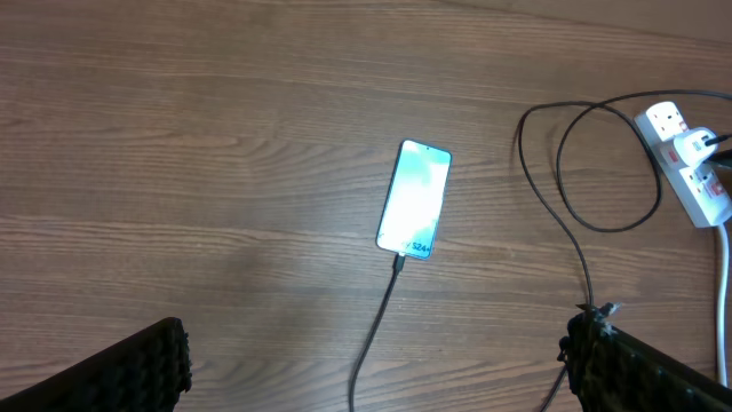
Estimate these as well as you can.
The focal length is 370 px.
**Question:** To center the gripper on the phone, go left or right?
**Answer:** Right.

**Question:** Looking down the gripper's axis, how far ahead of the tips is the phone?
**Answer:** About 37.1 cm.

